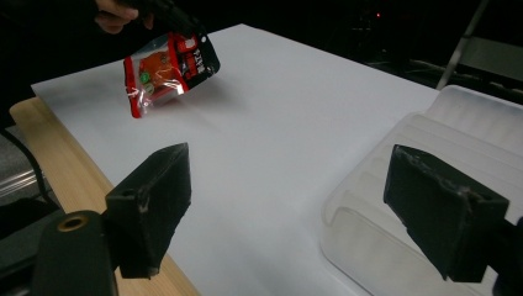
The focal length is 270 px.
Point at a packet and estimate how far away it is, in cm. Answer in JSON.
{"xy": [167, 68], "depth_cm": 40.2}
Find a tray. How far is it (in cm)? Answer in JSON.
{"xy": [468, 123], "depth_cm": 30.0}
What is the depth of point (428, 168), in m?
0.080
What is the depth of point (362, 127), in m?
0.389
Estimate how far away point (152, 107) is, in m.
0.422
